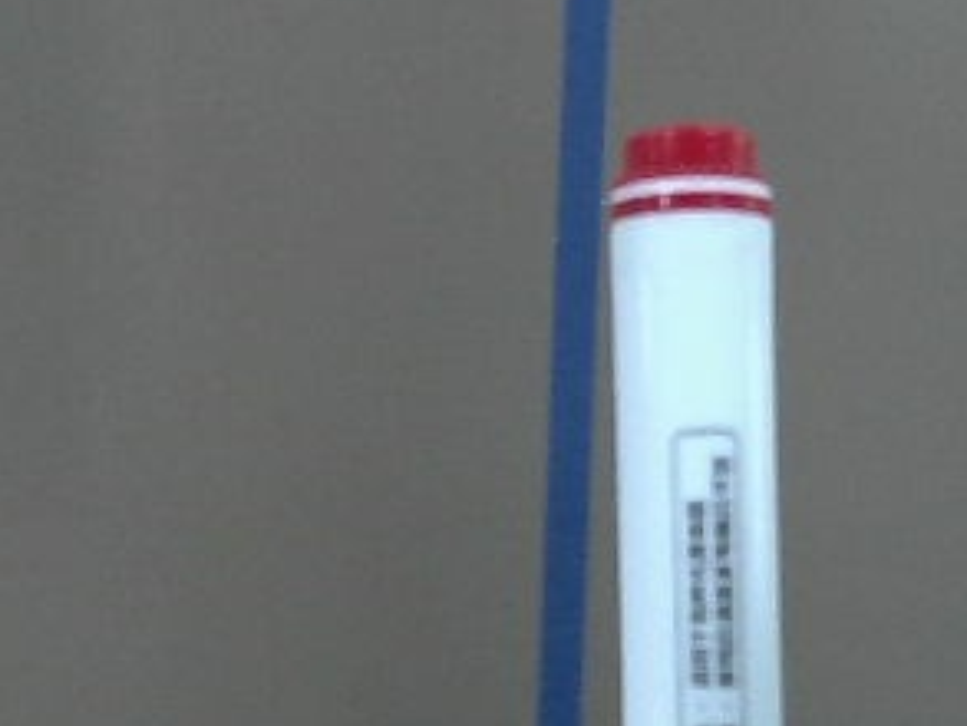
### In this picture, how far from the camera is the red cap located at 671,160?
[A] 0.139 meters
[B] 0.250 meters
[A]

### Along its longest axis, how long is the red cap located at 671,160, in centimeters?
1.2 centimeters

